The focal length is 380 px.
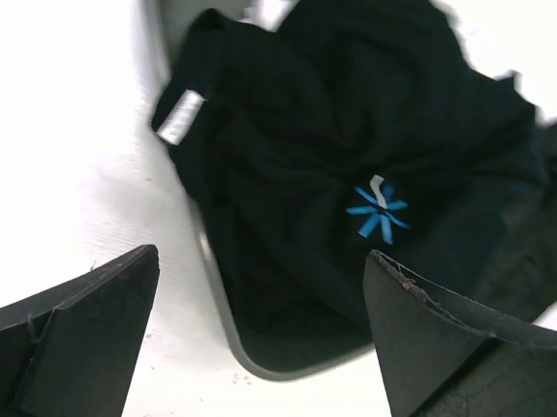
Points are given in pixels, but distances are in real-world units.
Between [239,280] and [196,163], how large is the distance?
10.2cm

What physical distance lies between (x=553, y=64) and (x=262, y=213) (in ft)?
1.41

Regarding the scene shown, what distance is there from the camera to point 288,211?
276mm

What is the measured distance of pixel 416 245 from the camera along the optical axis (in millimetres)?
272

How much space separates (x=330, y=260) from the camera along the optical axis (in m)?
0.28

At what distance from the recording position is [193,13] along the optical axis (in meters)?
0.29

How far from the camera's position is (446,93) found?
27.3 centimetres

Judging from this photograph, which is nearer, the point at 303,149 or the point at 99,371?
the point at 99,371

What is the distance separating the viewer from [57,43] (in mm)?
260

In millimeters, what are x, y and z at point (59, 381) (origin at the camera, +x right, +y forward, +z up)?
(-48, 82, -38)

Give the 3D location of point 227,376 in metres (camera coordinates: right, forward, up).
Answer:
(-0.049, 0.357, -0.160)

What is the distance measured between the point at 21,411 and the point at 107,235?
241 mm

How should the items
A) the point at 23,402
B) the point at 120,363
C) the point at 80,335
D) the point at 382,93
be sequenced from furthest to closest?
1. the point at 382,93
2. the point at 120,363
3. the point at 80,335
4. the point at 23,402

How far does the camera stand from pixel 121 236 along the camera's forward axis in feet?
0.98

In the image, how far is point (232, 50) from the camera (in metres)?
0.25

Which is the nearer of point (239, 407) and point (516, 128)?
point (516, 128)

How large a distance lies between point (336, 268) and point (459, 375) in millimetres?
206

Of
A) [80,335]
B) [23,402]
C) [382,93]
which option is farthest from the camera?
[382,93]

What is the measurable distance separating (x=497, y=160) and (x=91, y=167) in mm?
303

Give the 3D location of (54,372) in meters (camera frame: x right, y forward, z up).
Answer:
(-0.048, 0.079, -0.035)

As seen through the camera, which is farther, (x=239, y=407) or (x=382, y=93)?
(x=239, y=407)

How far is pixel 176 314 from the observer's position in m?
0.33

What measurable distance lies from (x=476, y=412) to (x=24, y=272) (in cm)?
30.5
